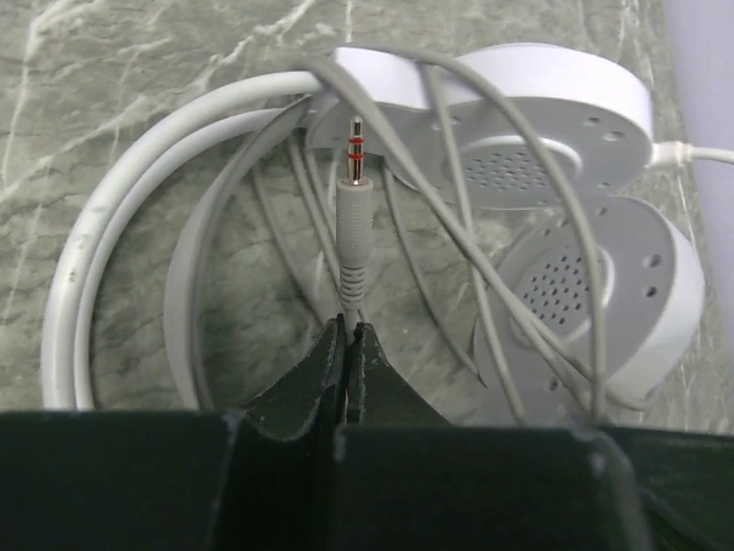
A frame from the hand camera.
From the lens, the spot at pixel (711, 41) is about 47.5 centimeters away.
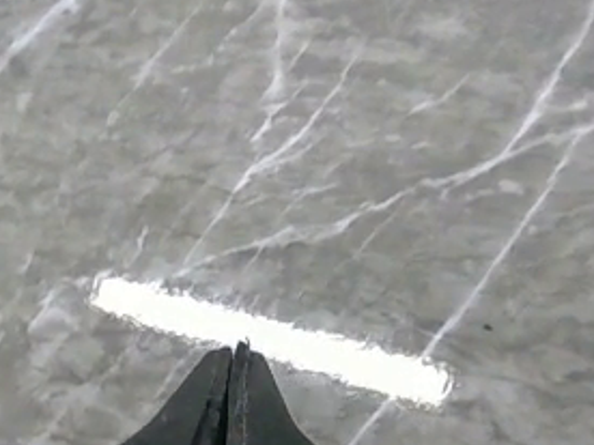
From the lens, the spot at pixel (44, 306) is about 37.2 centimeters away.
